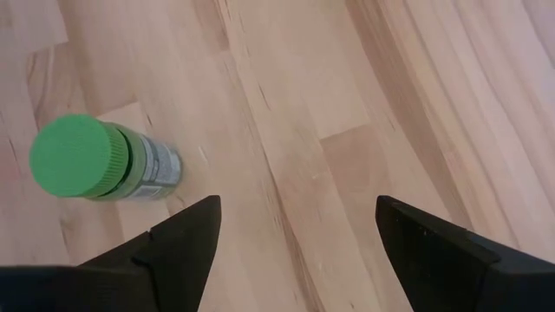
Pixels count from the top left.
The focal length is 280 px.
- Relative to the gripper, is the green cap at 80,152 on the left side?
(A) No
(B) Yes
- (B)
- Straight-line distance from the fingertips of the gripper to the bottle: greater than 200 mm?
(A) No
(B) Yes
- (A)
- Would the gripper's fingertips stop short of the green cap at 80,152 on a forward move of 69 mm?
(A) Yes
(B) No
- (B)
